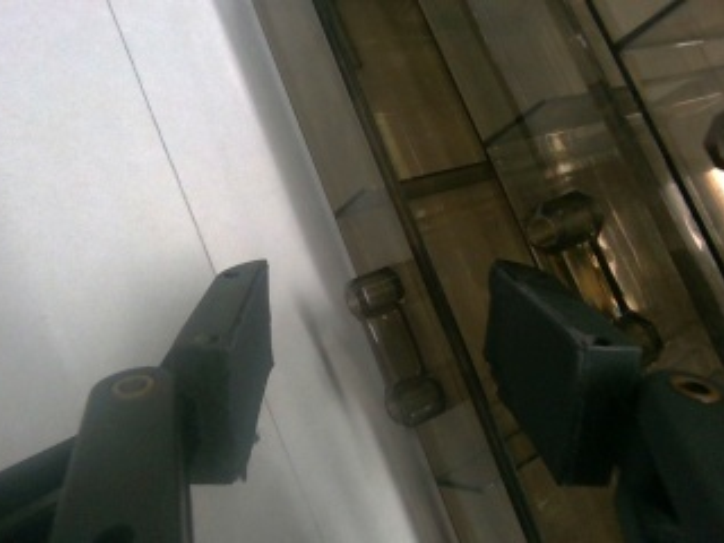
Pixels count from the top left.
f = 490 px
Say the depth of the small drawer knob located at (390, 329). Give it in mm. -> About 111 mm.
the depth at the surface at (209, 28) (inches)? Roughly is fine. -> About 5 in.
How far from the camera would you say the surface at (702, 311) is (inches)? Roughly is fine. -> About 3 in.
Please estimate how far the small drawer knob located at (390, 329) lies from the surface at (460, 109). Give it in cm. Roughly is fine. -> About 5 cm.
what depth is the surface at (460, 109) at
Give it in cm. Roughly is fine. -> About 11 cm.
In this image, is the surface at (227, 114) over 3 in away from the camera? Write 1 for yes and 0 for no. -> 1
